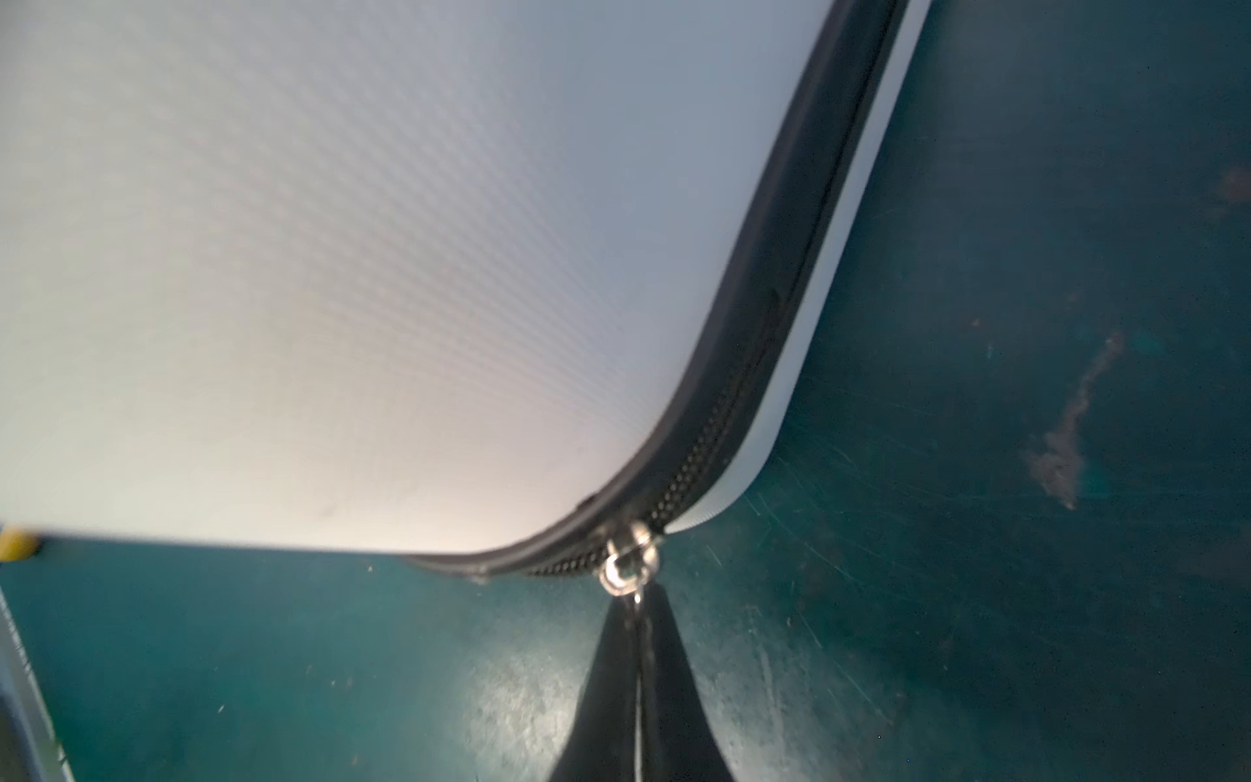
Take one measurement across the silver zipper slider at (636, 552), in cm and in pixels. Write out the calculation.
Actual size ≈ 1.6 cm
Opposite edges: (603, 587), (655, 533)
Apparent size = √((655 − 603)² + (587 − 533)²) = 75 px
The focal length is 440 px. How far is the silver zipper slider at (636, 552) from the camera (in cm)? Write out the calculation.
Distance = focal length × actual size ÷ apparent size = 440 × 1.6 ÷ 75 = 9.4 cm
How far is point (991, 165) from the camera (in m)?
0.177
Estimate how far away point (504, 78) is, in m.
0.044
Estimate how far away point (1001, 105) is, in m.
0.183
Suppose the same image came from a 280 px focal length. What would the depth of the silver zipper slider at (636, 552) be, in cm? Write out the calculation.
Distance = focal length × actual size ÷ apparent size = 280 × 1.6 ÷ 75 = 6.0 cm
